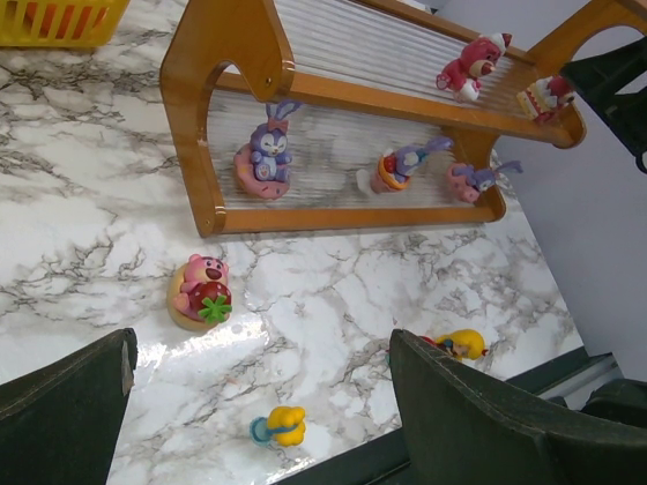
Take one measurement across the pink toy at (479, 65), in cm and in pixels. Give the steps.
Actual size ~ 3.3 cm
Edge pixels: (461, 53), (491, 72)
Size in the image = sqrt((491 - 461)**2 + (72 - 53)**2) = 36 px
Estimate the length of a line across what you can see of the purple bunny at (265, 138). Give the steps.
Actual size ~ 3.6 cm
Edge pixels: (250, 136), (287, 142)
Size in the image = sqrt((287 - 250)**2 + (142 - 136)**2) = 37 px
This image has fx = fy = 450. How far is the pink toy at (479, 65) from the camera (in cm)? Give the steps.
Distance from the camera = focal length * actual size / size in the image = 450 * 3.3 / 36 = 41.2 cm
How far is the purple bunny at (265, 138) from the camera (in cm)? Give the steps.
Distance from the camera = focal length * actual size / size in the image = 450 * 3.6 / 37 = 43.8 cm
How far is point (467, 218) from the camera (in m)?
0.635
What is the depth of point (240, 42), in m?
0.331
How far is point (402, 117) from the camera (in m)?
0.395
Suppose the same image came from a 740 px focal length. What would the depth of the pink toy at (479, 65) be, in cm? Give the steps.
Distance from the camera = focal length * actual size / size in the image = 740 * 3.3 / 36 = 67.8 cm
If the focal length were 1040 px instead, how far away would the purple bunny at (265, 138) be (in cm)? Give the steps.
Distance from the camera = focal length * actual size / size in the image = 1040 * 3.6 / 37 = 101.2 cm
